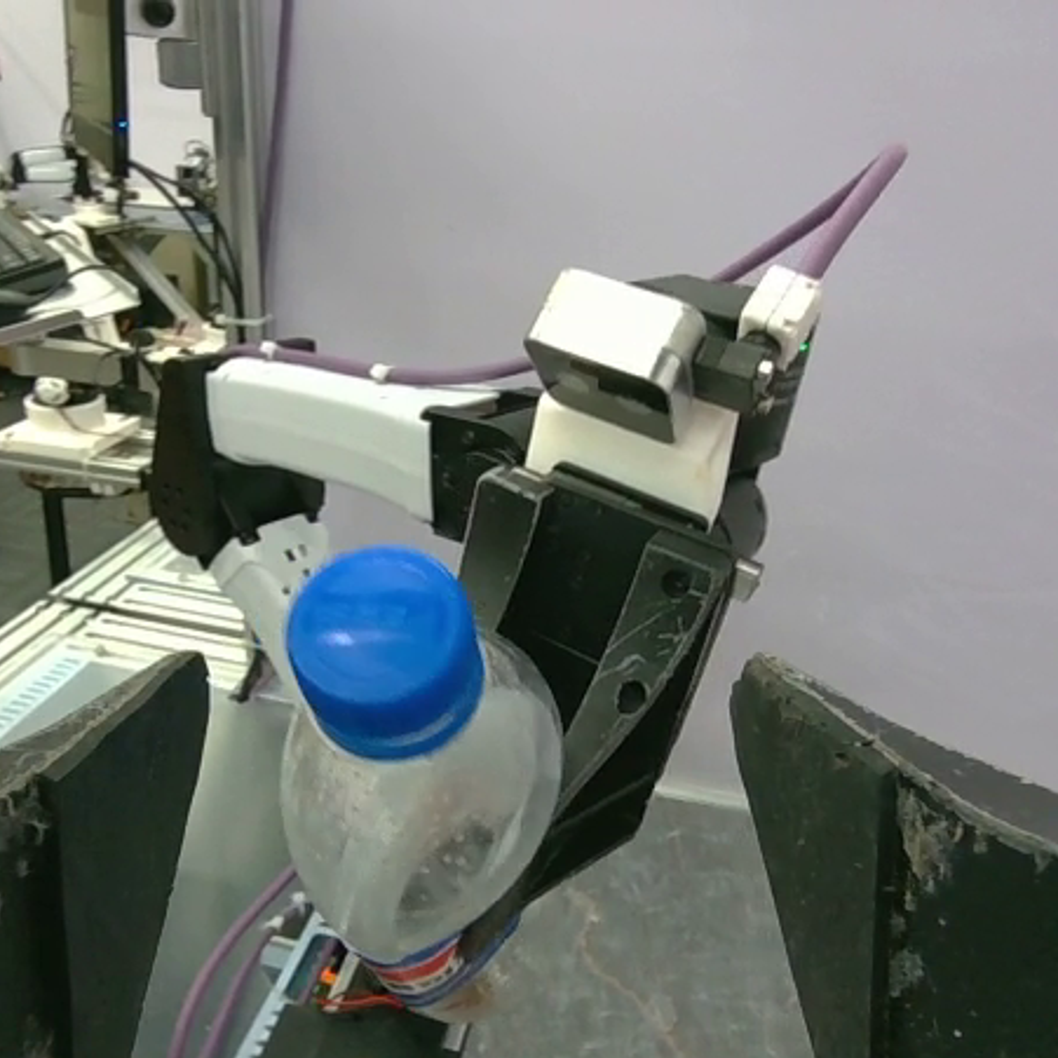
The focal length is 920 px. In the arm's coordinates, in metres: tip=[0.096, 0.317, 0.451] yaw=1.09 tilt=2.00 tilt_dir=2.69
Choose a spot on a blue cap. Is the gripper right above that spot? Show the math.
Blue cap: pixel (383, 650)
Going straight down, the gripper lands at: (468, 674)
Gap right in the picture ≈ -0.013 m
Gap up in the picture ≈ -0.008 m (measured in the arm's xy plane; from this camera angle, the point appears above the landing spot)
Picture right, in the arm's axes = (cos(yaw), sin(yaw)) = (cos(1.09), sin(1.09)) = (0.462, 0.887)
Picture up, in the arm's axes = (-sin(yaw), cos(yaw)) = (-0.887, 0.462)
Move = gap right × picture right + gap up × picture up = -0.013 × (0.462, 0.887) + (-0.008) × (-0.887, 0.462) = (0.001, -0.015) m
New position = tip + move = (0.096, 0.317) + (0.001, -0.015) = (0.097, 0.302) m
Length of the move = √(0.001² + (-0.015)²) = 0.015 m
Lined up (within 0.02 m)? 0.015 < 0.02, so yes
